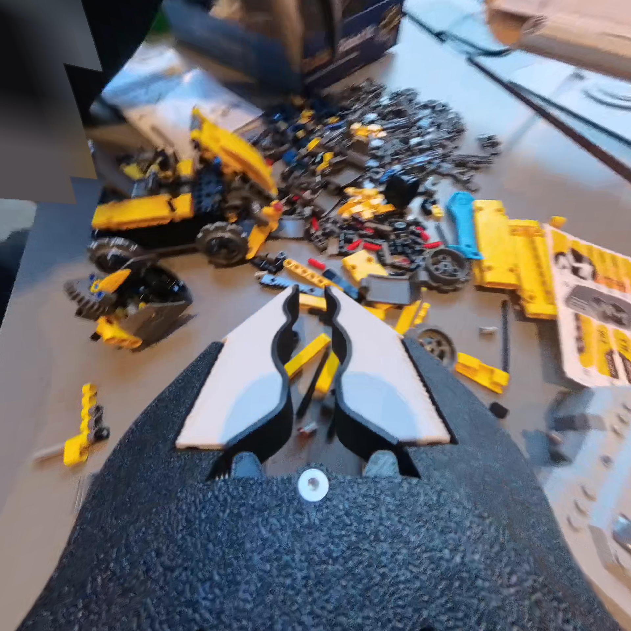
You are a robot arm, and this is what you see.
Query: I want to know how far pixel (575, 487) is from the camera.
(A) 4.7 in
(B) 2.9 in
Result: A
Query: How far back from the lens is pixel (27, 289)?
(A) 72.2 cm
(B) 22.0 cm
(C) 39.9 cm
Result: B
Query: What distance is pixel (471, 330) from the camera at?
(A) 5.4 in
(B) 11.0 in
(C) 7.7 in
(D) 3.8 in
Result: C
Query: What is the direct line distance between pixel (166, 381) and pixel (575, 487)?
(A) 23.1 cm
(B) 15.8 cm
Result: A
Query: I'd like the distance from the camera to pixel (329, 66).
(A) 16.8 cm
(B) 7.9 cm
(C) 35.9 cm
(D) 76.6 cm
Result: C
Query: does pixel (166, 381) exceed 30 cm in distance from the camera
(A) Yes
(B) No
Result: B
